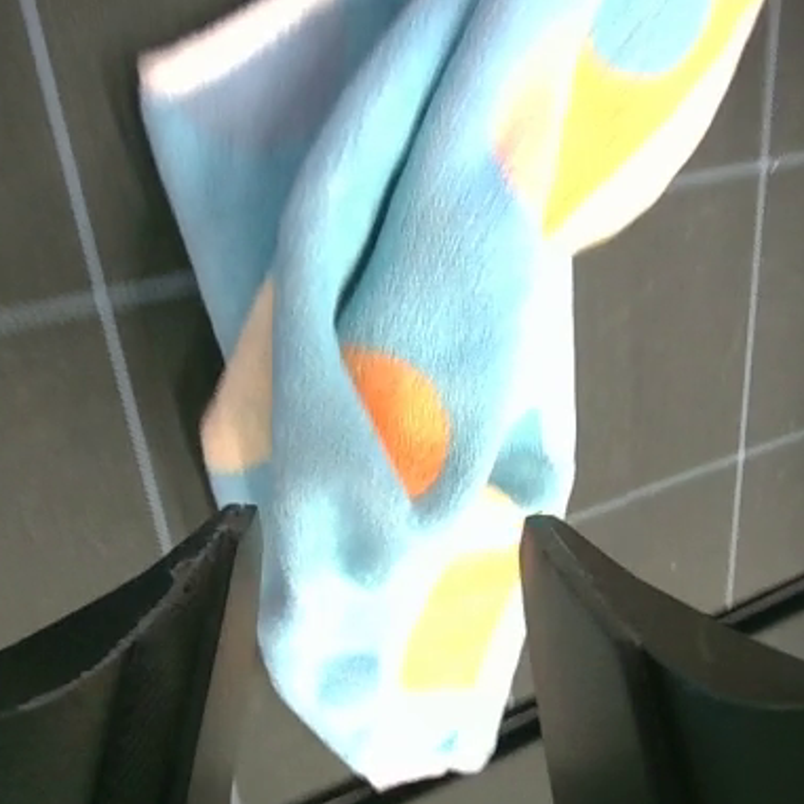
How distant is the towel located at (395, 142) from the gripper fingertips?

My estimate: 3.3 inches.

